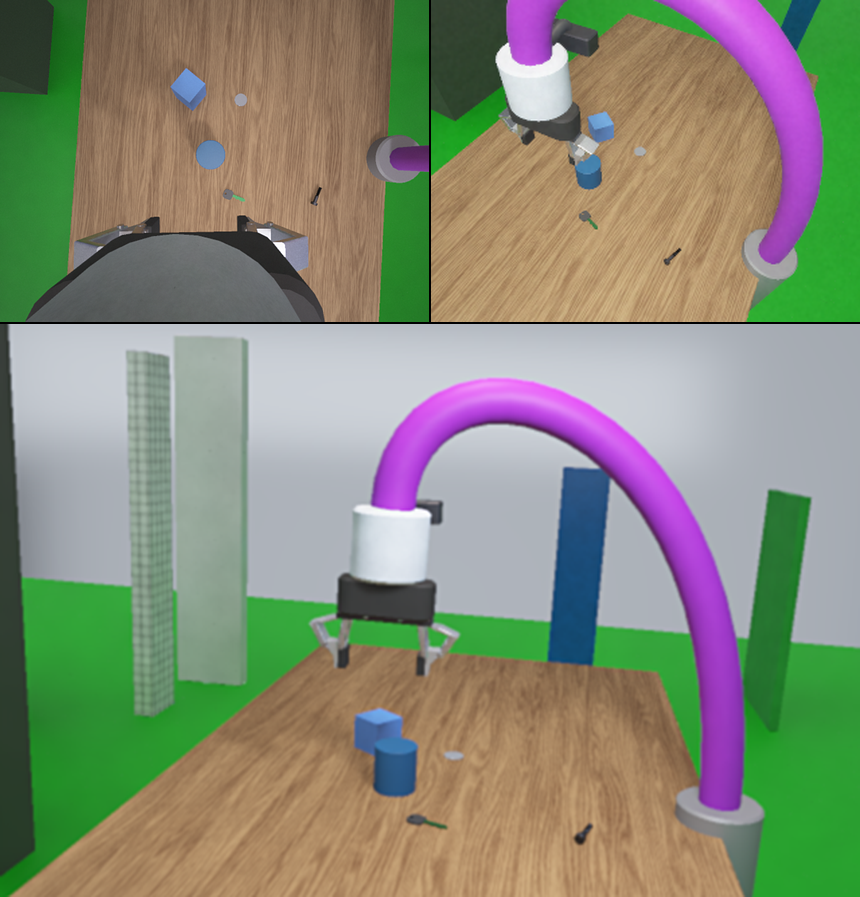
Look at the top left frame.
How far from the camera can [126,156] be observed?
29.5cm

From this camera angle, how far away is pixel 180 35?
0.299m

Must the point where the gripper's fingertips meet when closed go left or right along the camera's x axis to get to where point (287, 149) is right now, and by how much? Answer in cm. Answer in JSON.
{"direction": "right", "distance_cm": 15.8}

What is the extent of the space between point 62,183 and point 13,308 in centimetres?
88.9

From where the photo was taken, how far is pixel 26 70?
0.906 meters

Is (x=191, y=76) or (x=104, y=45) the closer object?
(x=191, y=76)

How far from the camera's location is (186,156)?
0.296 m

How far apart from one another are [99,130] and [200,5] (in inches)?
12.43

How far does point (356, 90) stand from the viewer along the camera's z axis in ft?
0.989

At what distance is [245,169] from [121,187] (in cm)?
24.4

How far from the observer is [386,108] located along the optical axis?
30.2 cm

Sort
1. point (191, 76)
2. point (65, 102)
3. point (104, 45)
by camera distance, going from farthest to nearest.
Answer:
point (65, 102), point (104, 45), point (191, 76)

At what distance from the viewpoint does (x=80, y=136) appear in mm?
295

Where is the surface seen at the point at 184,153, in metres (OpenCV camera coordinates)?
(-0.060, -0.015, 0.297)

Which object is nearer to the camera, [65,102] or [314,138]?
[314,138]

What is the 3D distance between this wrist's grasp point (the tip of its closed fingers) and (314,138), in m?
0.285

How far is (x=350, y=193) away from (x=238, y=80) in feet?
1.031

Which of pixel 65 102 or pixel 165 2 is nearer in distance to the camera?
pixel 165 2

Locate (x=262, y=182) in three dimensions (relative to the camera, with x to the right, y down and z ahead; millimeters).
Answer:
(94, 41, 297)

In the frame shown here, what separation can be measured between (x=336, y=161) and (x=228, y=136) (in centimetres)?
21.9

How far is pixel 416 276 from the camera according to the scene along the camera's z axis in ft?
3.408

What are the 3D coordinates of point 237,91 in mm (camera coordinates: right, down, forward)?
(44, -138, 299)

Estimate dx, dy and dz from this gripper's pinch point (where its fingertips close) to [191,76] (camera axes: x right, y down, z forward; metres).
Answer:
(-0.025, -0.203, 0.118)

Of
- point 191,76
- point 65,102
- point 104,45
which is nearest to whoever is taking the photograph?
point 191,76

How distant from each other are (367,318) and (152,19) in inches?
28.46

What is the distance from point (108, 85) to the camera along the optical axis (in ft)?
0.973
